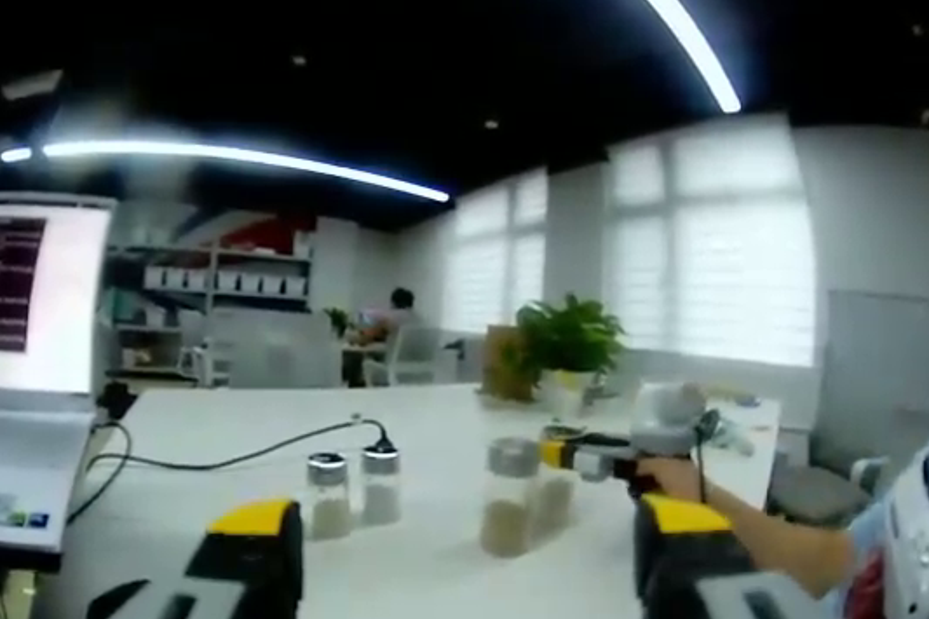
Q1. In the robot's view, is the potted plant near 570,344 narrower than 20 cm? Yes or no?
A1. No.

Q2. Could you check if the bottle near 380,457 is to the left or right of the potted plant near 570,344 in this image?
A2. left

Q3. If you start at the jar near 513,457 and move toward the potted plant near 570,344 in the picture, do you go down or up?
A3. up

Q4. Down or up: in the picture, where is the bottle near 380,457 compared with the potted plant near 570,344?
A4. down

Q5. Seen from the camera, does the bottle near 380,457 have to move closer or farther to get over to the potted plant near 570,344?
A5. farther

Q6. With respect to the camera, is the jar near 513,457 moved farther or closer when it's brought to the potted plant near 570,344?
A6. farther

